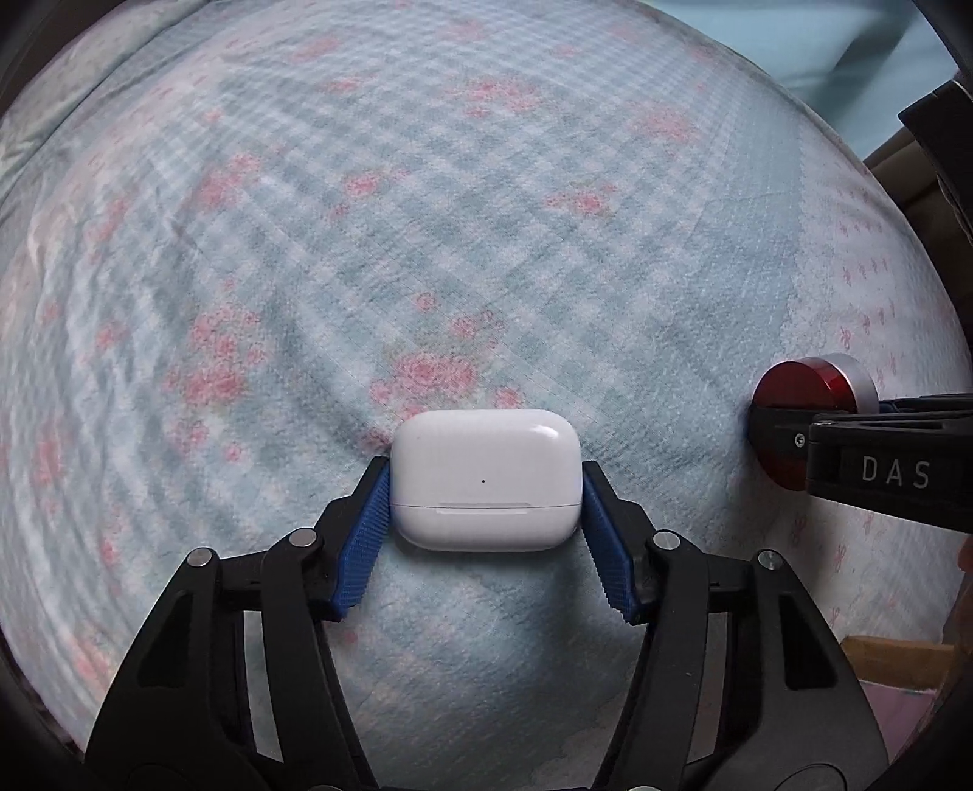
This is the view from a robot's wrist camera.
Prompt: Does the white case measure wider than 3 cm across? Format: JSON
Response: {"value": true}

